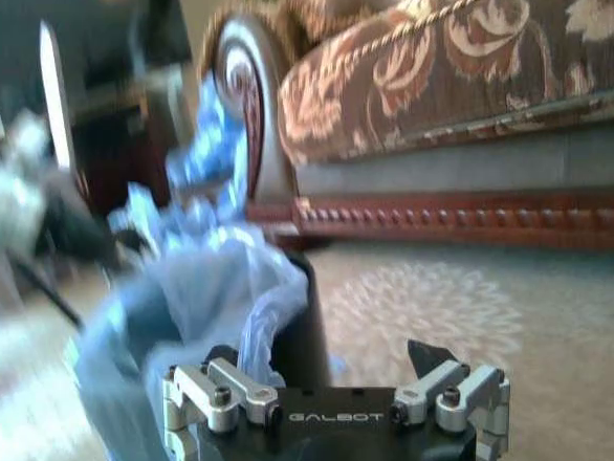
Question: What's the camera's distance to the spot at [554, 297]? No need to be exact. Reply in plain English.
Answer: Roughly 656 mm from the viewpoint.

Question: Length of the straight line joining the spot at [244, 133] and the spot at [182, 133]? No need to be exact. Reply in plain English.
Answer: Around 1185 mm.

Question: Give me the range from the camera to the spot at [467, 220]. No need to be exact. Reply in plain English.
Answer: The depth is 730 mm.

